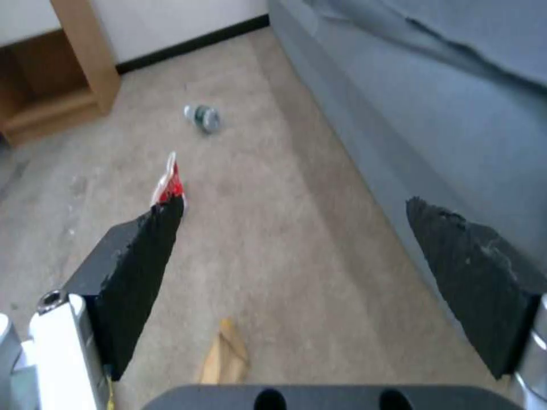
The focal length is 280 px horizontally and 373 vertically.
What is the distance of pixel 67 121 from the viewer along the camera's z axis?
118.0cm

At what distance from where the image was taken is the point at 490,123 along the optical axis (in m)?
0.264

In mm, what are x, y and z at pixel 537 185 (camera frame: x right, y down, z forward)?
(224, -13, 233)

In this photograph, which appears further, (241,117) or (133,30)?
(133,30)

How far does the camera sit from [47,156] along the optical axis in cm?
105.7

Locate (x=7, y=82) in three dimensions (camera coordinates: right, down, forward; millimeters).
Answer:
(-1162, -405, 1199)

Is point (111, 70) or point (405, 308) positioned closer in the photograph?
point (405, 308)

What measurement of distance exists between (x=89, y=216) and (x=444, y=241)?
2.958 feet

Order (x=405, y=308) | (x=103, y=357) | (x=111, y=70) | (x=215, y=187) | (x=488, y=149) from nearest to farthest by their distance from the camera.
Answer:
(x=103, y=357) < (x=488, y=149) < (x=405, y=308) < (x=215, y=187) < (x=111, y=70)

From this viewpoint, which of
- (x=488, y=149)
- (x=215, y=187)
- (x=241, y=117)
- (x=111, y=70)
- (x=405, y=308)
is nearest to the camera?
(x=488, y=149)

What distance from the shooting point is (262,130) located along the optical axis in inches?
35.01

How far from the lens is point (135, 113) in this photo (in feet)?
3.772

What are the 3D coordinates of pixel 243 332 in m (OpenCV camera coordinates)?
(-0.054, 0.169, 0.491)

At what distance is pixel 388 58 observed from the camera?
0.413 metres

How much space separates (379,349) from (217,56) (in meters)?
1.301

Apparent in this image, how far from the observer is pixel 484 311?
0.083 metres

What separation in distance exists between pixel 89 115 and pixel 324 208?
1.112 m

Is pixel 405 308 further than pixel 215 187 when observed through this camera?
No

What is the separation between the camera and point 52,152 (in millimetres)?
1070

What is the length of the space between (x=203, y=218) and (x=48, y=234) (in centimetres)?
46.1

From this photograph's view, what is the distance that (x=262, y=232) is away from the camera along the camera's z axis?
24.59 inches

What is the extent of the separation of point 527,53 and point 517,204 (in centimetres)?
10.0

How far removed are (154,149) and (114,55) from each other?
31.14 inches
